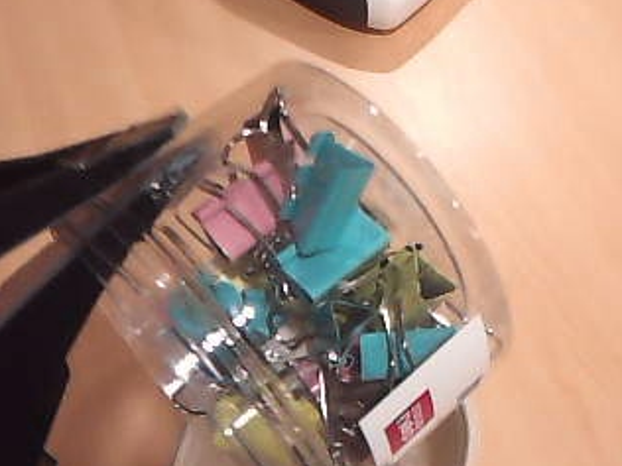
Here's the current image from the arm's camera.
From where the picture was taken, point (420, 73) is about 50.4 cm away.
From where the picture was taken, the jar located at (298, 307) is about 20.8 cm away.
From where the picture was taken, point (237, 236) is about 20.9 cm away.
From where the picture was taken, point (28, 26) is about 54.2 cm away.
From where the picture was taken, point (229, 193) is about 21.2 cm away.
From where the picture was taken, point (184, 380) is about 20.8 cm away.
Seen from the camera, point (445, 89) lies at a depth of 49.7 cm.
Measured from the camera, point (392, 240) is 21.6 cm away.
